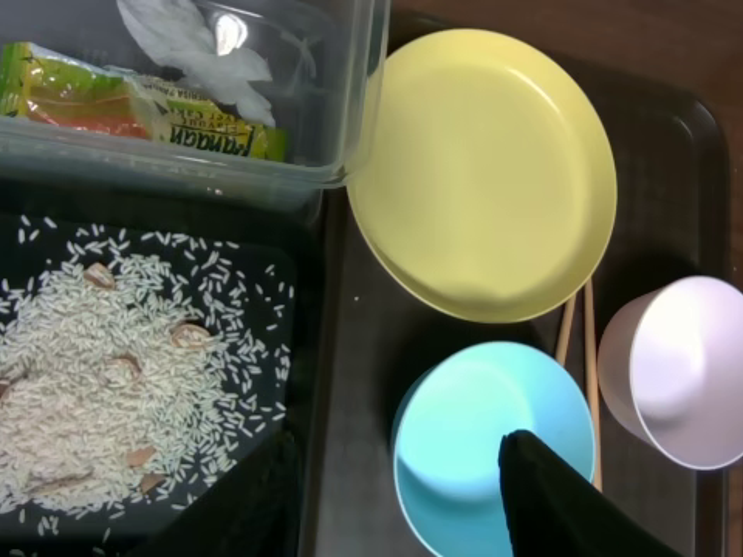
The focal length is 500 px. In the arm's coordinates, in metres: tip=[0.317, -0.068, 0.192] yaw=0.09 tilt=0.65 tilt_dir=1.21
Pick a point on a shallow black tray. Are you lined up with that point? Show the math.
Shallow black tray: at (398, 338)
Going straight down, the gripper lands at: (283, 378)
Error right in the picture ≈ 0.067 m
Error up in the picture ≈ 0.023 m
Picture right, in the arm's axes = (cos(yaw), sin(yaw)) = (cos(0.09), sin(0.09)) = (0.996, 0.090)
Picture up, in the arm's axes = (-sin(yaw), cos(yaw)) = (-0.090, 0.996)
Move = error right × picture right + error up × picture up = 0.067 × (0.996, 0.090) + 0.023 × (-0.090, 0.996) = (0.065, 0.029) m
Goal = tip + move = (0.317, -0.068) + (0.065, 0.029) = (0.382, -0.039) m
Length of the move = √(0.065² + 0.029²) = 0.071 m
Lined up (within 0.02 m)? 0.071 ≥ 0.02, so no
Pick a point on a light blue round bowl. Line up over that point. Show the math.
Light blue round bowl: at (497, 392)
Going straight down, the gripper lands at: (283, 378)
Error right in the picture ≈ 0.133 m
Error up in the picture ≈ -0.010 m
Picture right, in the arm's axes = (cos(yaw), sin(yaw)) = (cos(0.09), sin(0.09)) = (0.996, 0.090)
Picture up, in the arm's axes = (-sin(yaw), cos(yaw)) = (-0.090, 0.996)
Move = error right × picture right + error up × picture up = 0.133 × (0.996, 0.090) + (-0.010) × (-0.090, 0.996) = (0.133, 0.002) m
Goal = tip + move = (0.317, -0.068) + (0.133, 0.002) = (0.450, -0.066) m
Length of the move = √(0.133² + 0.002²) = 0.133 m
Lined up before the move (within 0.02 m)? 0.133 ≥ 0.02, so no
